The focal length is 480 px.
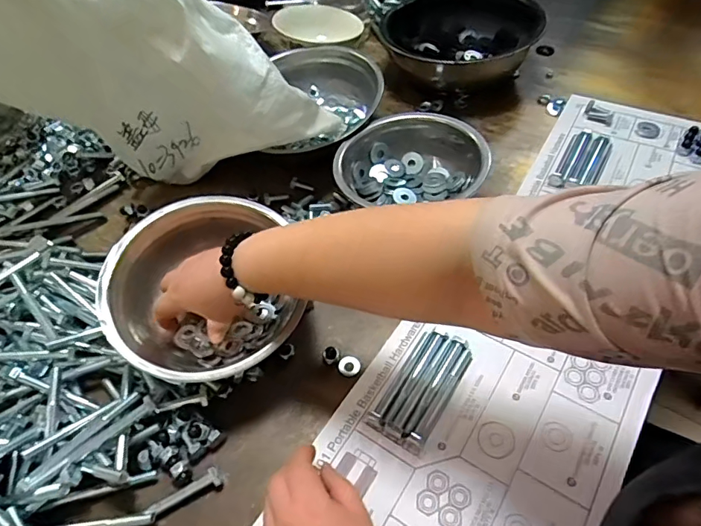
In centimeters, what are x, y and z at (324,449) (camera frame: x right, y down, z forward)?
(-2.3, 16.1, 41.4)

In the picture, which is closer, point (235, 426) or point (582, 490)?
point (582, 490)

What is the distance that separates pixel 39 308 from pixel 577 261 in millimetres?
490

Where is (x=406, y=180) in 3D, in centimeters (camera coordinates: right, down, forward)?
(7.1, -10.5, 61.8)

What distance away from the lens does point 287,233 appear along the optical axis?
36.7cm

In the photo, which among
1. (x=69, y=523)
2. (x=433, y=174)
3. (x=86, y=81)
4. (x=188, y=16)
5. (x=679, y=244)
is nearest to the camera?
(x=679, y=244)

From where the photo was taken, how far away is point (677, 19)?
0.94 metres

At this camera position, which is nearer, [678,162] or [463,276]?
[463,276]

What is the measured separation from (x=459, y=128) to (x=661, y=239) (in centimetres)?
40.8

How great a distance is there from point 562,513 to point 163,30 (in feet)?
1.76

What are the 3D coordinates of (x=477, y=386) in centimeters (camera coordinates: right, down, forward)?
(11.6, 11.3, 44.3)

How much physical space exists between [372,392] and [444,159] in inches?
12.65

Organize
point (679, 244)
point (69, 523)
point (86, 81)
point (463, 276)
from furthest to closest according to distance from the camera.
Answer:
1. point (86, 81)
2. point (69, 523)
3. point (463, 276)
4. point (679, 244)

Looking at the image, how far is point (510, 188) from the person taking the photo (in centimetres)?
62.2

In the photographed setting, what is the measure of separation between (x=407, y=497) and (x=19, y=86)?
55.5cm

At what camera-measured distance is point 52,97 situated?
0.52m

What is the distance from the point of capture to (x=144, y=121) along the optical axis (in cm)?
56.2

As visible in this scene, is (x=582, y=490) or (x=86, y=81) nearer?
(x=582, y=490)

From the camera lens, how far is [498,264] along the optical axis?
0.27 meters

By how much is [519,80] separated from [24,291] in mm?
726

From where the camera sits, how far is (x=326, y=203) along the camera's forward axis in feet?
1.92

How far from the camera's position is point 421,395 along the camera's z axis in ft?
1.43

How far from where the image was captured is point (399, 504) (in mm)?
385
